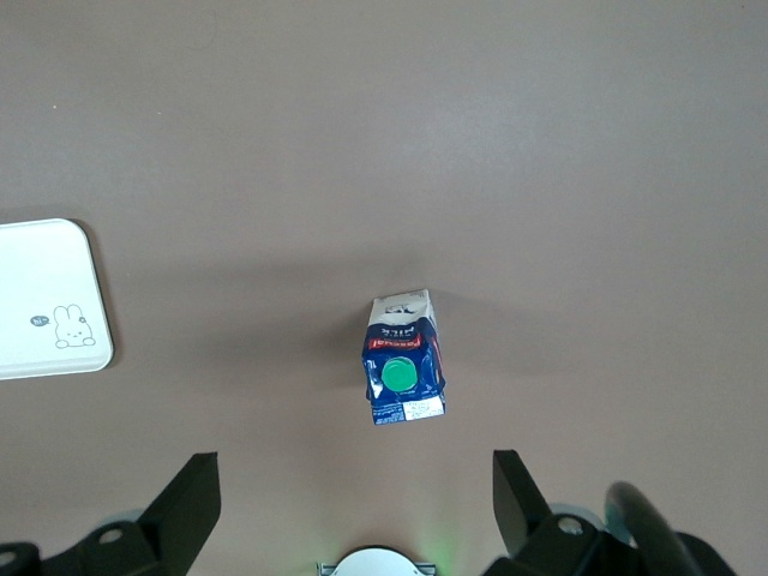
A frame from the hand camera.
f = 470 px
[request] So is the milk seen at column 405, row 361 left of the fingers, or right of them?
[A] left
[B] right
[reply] [B] right
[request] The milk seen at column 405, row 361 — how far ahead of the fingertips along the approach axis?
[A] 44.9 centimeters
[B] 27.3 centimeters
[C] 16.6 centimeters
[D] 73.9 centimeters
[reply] [B] 27.3 centimeters
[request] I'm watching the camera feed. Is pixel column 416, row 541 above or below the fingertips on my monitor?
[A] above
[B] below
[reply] [B] below
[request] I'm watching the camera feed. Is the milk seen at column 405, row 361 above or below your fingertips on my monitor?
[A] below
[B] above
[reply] [B] above
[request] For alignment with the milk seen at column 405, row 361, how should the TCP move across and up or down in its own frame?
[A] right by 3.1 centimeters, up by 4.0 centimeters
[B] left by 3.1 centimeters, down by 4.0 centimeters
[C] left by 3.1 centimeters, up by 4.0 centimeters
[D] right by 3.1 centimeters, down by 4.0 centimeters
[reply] [D] right by 3.1 centimeters, down by 4.0 centimeters
